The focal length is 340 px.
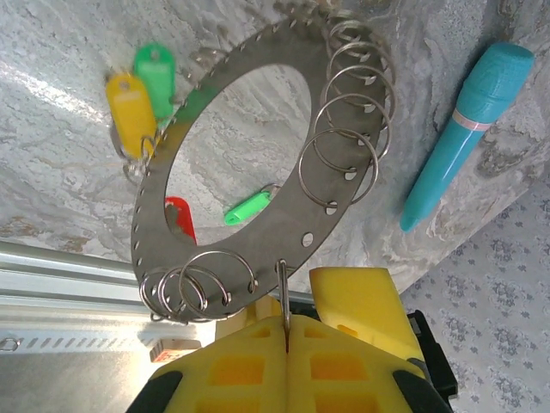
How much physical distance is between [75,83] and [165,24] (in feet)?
0.20

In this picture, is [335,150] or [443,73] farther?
[443,73]

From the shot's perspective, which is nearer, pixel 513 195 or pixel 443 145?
pixel 443 145

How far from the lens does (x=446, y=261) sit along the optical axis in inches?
28.77

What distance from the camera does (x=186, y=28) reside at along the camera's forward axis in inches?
7.46

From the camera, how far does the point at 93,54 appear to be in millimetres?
179

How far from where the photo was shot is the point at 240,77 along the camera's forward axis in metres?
0.22

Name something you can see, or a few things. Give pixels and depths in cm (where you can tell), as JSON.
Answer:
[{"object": "green key", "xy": [155, 74], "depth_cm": 18.9}, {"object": "red key", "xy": [178, 218]}, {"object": "keyring", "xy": [284, 292]}, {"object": "yellow key", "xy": [129, 113], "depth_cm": 18.6}]

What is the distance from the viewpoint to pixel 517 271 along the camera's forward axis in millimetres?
643

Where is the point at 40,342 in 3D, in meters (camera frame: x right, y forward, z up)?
(-0.228, 0.319, -0.130)

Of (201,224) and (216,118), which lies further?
(201,224)

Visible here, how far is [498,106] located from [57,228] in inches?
14.82

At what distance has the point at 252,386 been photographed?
0.195 feet

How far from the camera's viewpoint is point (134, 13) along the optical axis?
17.4cm

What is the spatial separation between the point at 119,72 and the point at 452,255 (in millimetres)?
734

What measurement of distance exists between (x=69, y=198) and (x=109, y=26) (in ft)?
0.39

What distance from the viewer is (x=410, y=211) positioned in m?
0.42

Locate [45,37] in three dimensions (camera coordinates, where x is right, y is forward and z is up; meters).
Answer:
(-0.116, 0.166, 0.084)
